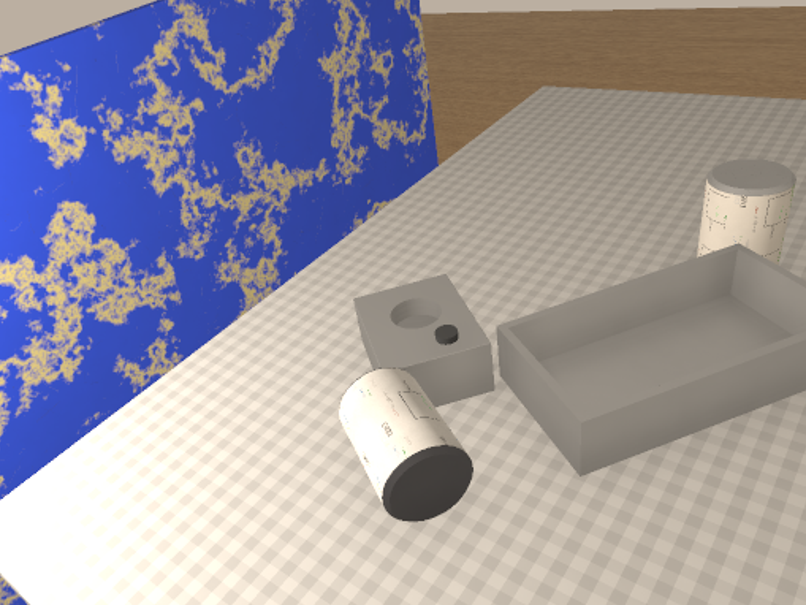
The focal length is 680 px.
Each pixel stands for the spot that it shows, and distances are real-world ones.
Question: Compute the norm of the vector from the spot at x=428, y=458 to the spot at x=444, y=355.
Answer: 13.0 cm

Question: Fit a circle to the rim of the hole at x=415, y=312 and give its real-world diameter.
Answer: 5.0 cm

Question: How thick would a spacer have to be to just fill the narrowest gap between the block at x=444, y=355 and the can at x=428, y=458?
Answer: 0.5 cm

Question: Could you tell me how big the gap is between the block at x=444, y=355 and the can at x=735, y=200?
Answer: 25.6 cm

